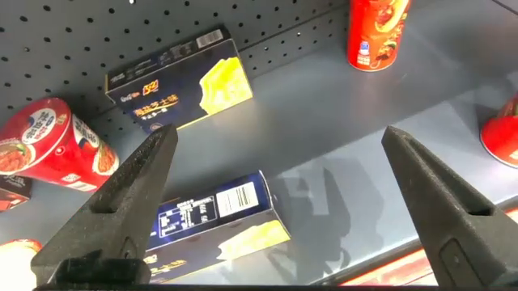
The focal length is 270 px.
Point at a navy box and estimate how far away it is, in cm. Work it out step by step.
Position in the image: (184, 82)
Edge pixels: (121, 108), (239, 59)
Size in pixels = sqrt((239 - 121)^2 + (108 - 59)^2) = 128 px
True size ≈ 15.7 cm
Depth = focal length * true size / size in pixels = 270 * 15.7 / 128 = 33.1 cm
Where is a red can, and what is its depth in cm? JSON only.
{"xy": [54, 152], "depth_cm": 27.7}
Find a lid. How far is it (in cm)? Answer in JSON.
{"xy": [33, 132], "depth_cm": 28.0}
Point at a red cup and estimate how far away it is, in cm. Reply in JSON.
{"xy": [498, 133], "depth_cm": 26.3}
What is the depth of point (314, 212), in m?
0.286
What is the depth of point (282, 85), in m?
0.386
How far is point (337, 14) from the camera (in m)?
0.365
